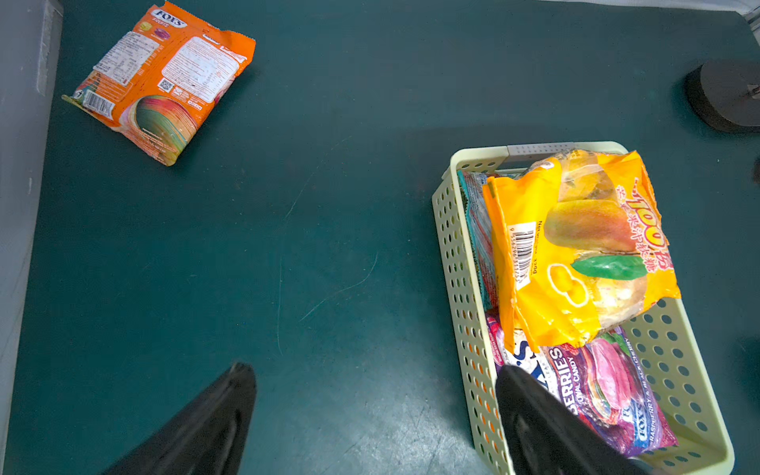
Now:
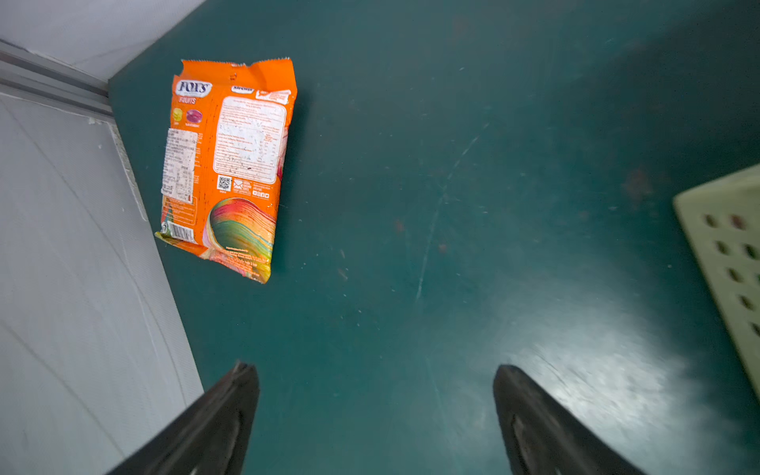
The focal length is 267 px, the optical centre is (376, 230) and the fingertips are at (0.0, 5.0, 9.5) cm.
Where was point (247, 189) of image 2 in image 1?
[184, 97]
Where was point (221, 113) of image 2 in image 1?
[187, 42]
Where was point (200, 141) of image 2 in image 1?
[158, 50]
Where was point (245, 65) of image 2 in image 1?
[218, 29]
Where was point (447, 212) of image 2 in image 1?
[323, 169]
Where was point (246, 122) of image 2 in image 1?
[205, 57]
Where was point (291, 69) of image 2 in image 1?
[253, 47]
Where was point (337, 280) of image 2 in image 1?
[230, 188]
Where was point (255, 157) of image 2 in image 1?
[202, 80]
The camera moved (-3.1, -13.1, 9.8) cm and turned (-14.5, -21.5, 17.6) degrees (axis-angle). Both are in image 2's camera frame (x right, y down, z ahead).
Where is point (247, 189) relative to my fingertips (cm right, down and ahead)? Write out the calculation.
Match in image 1: (184, 97)
Lens distortion: small, but non-square pixels can throw off triangulation
Depth ≈ 23.0 cm
Right of the camera ≈ -11.1 cm
Down from the camera ≈ -3.3 cm
From the fingertips = (right, down, depth) - fingertips = (-11.1, -3.3, 23.0) - (0.0, 5.0, 9.5) = (-11.1, -8.3, 13.5) cm
Would closing now pinch that exact spot? no
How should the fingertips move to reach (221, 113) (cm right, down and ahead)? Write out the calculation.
Match in image 1: (187, 42)
Lens distortion: small, but non-square pixels can throw off triangulation
Depth ≈ 23.0 cm
Right of the camera ≈ -13.4 cm
Down from the camera ≈ -9.5 cm
From the fingertips = (right, down, depth) - fingertips = (-13.4, -9.5, 23.0) - (0.0, 5.0, 9.5) = (-13.4, -14.5, 13.5) cm
Would closing now pinch that exact spot? no
